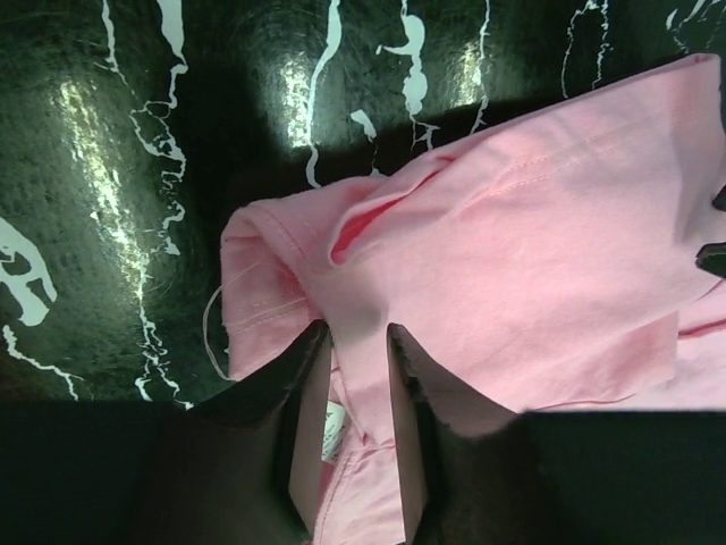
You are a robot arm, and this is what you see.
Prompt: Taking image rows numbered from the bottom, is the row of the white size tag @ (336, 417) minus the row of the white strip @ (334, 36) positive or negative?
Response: negative

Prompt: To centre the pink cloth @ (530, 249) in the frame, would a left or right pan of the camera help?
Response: right

